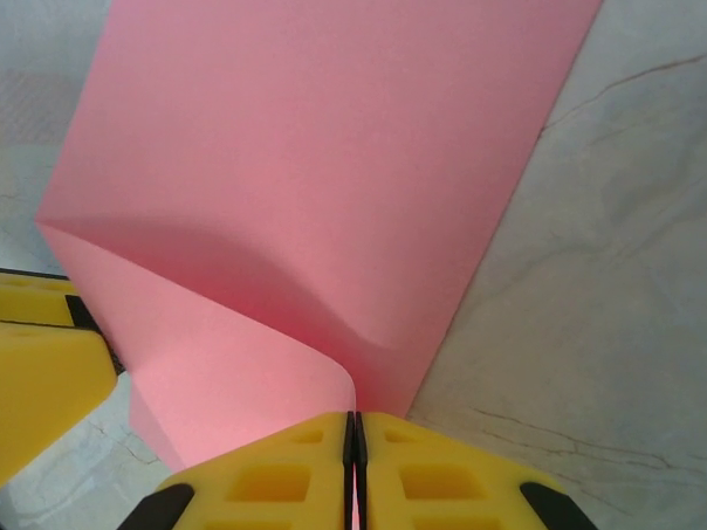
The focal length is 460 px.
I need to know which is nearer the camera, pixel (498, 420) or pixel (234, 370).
pixel (498, 420)
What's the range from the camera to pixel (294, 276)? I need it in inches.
4.1
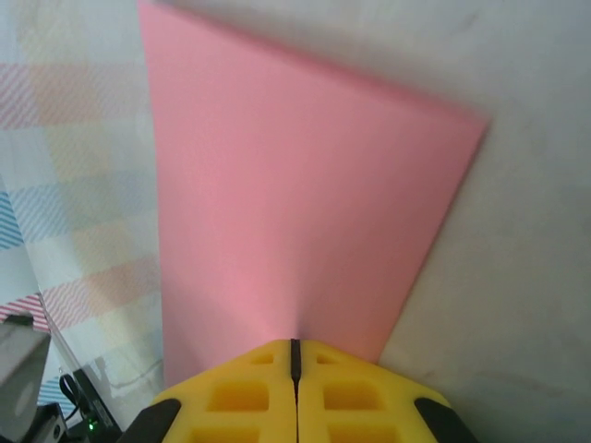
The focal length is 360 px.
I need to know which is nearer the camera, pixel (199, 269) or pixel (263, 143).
pixel (263, 143)
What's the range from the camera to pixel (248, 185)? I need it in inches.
3.6
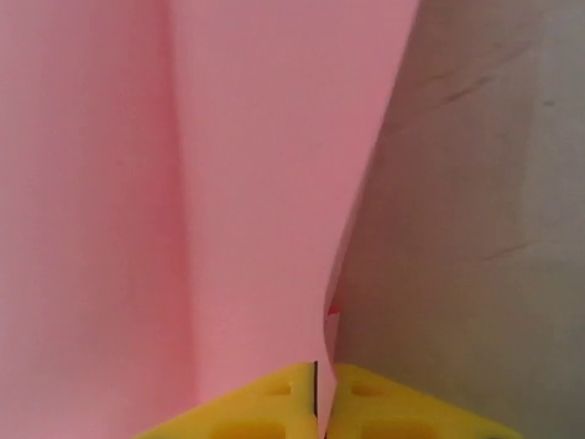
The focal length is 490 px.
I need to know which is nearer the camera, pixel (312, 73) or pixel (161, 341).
pixel (312, 73)
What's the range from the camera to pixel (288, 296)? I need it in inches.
4.4
